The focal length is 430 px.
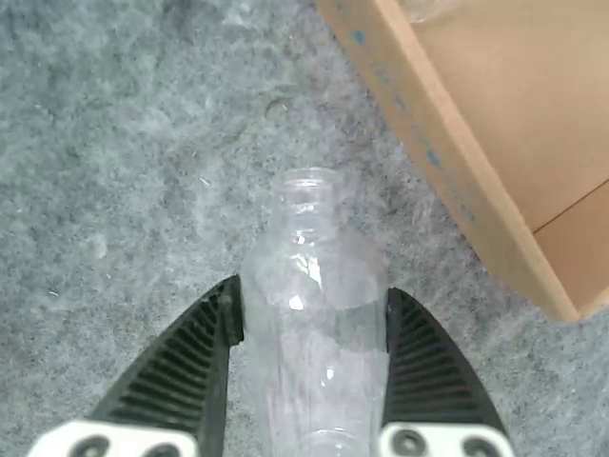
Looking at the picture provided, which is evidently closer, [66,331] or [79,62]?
[79,62]

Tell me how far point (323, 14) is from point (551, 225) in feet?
0.403

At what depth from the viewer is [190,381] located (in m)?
0.091

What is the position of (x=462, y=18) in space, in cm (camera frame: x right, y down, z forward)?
(5.6, -7.9, 16.1)

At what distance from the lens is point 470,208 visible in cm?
14.4

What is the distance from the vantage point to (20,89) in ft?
0.503

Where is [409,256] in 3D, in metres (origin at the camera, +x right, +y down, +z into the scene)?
(0.041, 0.012, 0.183)

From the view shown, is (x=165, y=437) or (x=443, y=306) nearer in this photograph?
(x=165, y=437)

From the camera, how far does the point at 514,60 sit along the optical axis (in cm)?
16.6

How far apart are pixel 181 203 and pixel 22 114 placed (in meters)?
0.063

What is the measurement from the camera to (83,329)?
175 millimetres

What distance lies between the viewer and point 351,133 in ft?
0.553

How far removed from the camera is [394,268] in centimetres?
18.3

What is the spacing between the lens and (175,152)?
6.39 inches

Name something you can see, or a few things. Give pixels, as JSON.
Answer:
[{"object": "cardboard box", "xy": [476, 125]}, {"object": "clear bottle", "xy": [309, 333]}]

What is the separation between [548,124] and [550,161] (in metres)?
0.015

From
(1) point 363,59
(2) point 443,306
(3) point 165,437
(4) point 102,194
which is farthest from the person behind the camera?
(2) point 443,306
